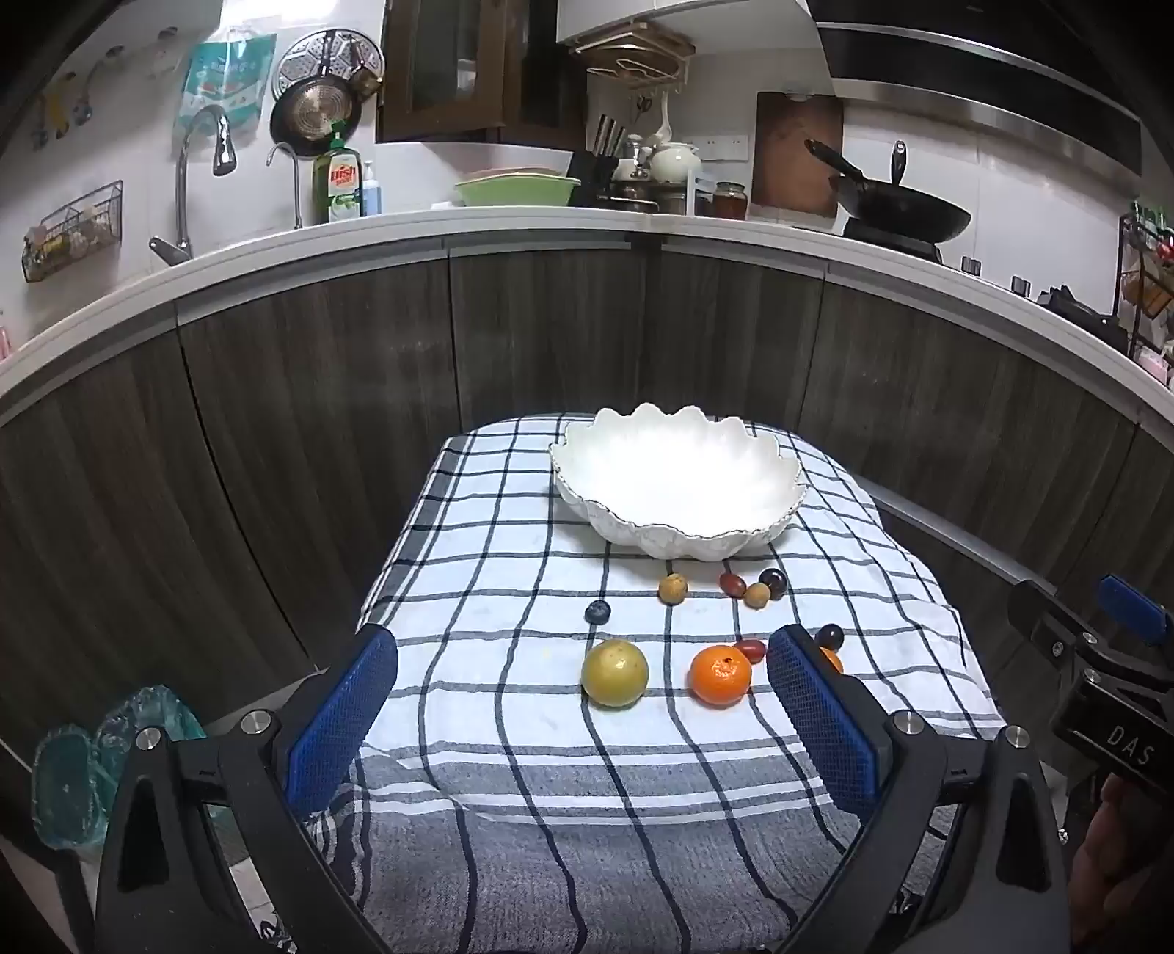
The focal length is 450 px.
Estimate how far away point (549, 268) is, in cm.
70.2
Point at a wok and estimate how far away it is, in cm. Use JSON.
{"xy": [902, 209], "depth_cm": 54.1}
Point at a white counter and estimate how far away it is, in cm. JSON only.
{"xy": [513, 221], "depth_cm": 59.2}
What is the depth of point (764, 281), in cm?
67.2
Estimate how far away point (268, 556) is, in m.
0.562
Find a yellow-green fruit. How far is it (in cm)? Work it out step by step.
Location: (614, 672)
Edges: (581, 674), (649, 674)
Size in pixels = 649 − 581 = 68 px
Real size ≈ 4.6 cm
Depth = focal length × real size / size in pixels = 450 × 4.6 / 68 = 30.4 cm
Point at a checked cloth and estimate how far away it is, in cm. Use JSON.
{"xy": [513, 732], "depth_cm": 27.9}
